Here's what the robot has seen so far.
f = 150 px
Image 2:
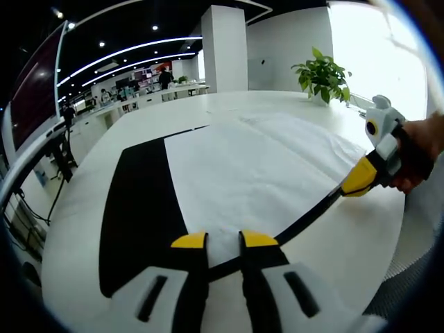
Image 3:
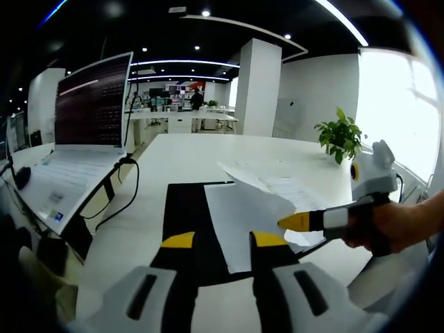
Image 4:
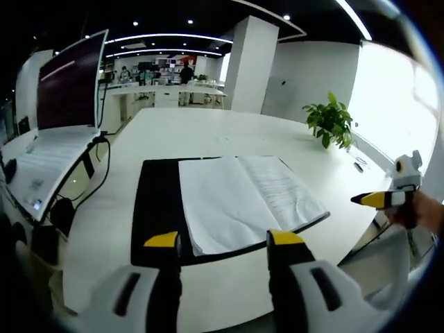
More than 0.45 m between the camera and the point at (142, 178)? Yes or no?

No.

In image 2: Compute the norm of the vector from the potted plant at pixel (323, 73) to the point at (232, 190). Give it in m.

Around 0.891 m.

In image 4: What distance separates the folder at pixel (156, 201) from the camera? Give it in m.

Around 0.296 m.

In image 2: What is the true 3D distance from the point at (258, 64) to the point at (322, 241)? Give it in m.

Around 3.839 m.

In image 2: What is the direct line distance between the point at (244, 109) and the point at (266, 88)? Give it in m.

Around 3.107 m.

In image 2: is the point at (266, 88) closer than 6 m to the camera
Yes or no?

Yes.

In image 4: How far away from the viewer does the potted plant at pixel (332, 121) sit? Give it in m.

Around 0.698 m.

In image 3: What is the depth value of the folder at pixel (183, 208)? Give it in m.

Around 0.350 m.

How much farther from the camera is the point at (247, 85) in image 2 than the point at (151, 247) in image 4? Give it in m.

2.729 m.

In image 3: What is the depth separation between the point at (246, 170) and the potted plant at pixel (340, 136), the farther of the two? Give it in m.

Around 0.129 m.

